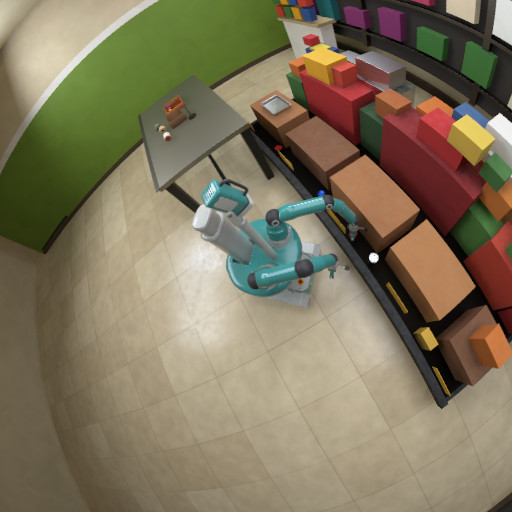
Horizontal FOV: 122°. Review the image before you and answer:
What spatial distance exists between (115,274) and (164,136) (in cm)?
194.0

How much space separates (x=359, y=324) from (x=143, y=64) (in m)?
4.342

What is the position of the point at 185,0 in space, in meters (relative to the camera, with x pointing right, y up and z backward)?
(-1.012, 3.669, -1.913)

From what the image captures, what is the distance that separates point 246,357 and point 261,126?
8.061ft

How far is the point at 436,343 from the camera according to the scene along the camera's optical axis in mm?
1154

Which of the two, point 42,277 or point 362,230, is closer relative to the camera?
point 362,230

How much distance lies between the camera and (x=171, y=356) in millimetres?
2167

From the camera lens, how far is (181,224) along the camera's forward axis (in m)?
2.636

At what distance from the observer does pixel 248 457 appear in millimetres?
1589

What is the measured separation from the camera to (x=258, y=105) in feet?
7.346

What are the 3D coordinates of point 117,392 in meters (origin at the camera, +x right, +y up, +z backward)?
(-1.710, -1.686, -2.283)

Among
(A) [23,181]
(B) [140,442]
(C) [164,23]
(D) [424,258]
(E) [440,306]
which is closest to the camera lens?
(E) [440,306]

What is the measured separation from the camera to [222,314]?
2.111 meters

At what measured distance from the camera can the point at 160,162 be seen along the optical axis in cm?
191.7

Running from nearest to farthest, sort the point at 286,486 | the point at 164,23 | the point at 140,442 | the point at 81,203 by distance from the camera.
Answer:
the point at 286,486, the point at 140,442, the point at 164,23, the point at 81,203

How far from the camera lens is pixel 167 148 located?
6.411 feet

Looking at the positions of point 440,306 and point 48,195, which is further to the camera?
point 48,195

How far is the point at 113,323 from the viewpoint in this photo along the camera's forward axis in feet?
8.558

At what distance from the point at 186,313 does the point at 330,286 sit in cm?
138.2

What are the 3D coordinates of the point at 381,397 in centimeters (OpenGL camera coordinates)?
(94.9, -107.0, -142.1)

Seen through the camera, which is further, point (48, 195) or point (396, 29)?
point (48, 195)

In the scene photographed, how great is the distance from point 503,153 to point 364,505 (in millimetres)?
2787

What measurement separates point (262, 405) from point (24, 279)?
6014 mm
